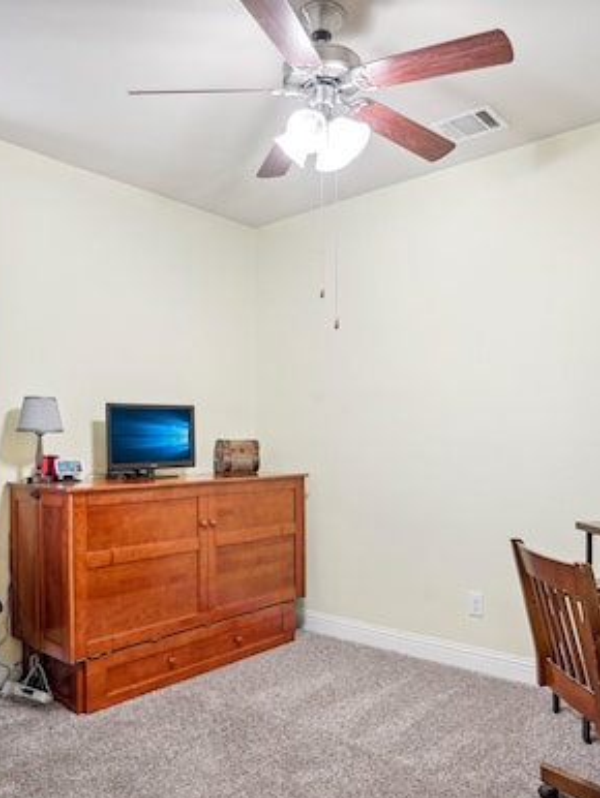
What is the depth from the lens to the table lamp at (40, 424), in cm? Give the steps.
Edge pixels: (55, 397), (36, 481)
Actual size across the line of sight ≈ 38.7 cm
Size in pixels = √((55 − 36)² + (481 − 397)²) = 86 px
Focal length ≈ 640 px
Depth = focal length × actual size ÷ size in pixels = 640 × 38.7 ÷ 86 = 288.0 cm
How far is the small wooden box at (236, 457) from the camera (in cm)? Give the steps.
Edge pixels: (212, 457), (260, 457)
Actual size across the line of sight ≈ 26.8 cm
Size in pixels = 260 − 212 = 48 px
Depth = focal length × actual size ÷ size in pixels = 640 × 26.8 ÷ 48 = 357.3 cm
